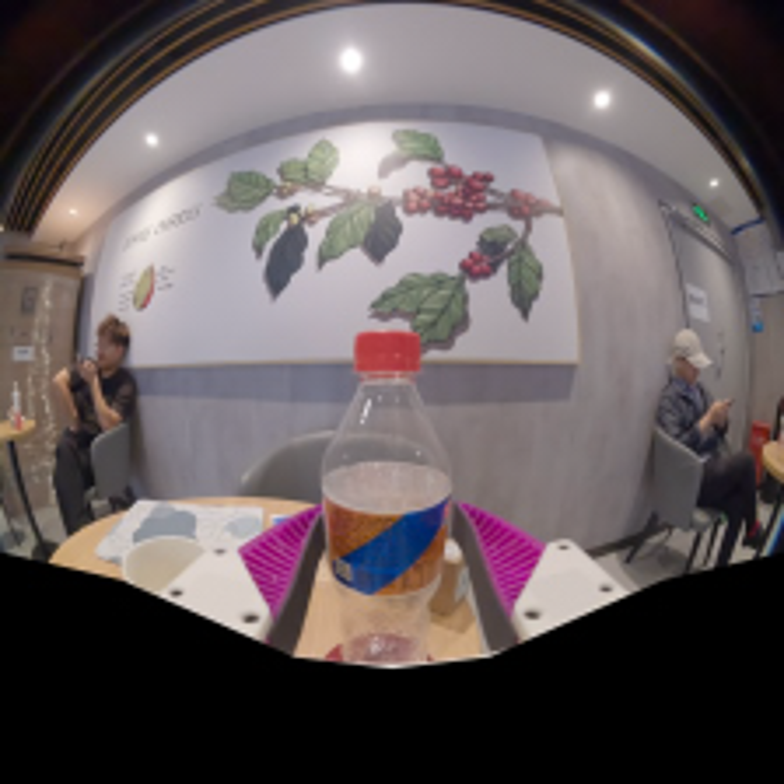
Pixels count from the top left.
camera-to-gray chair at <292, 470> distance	1015 mm
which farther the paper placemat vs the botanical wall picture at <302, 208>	The botanical wall picture
